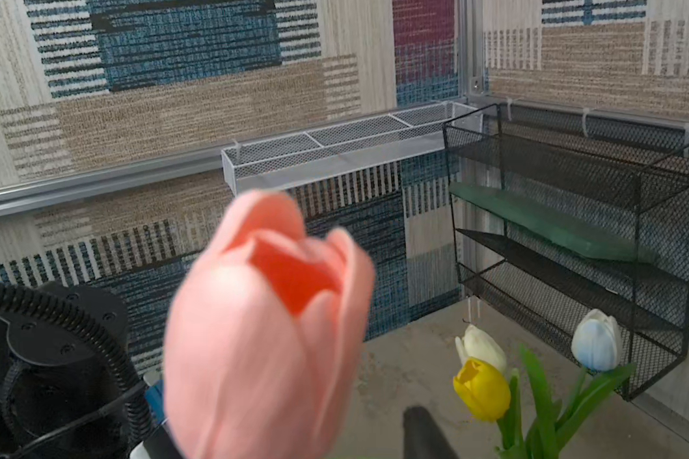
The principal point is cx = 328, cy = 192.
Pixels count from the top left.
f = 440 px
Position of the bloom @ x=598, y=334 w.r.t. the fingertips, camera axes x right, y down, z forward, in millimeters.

[209, 55, 246]

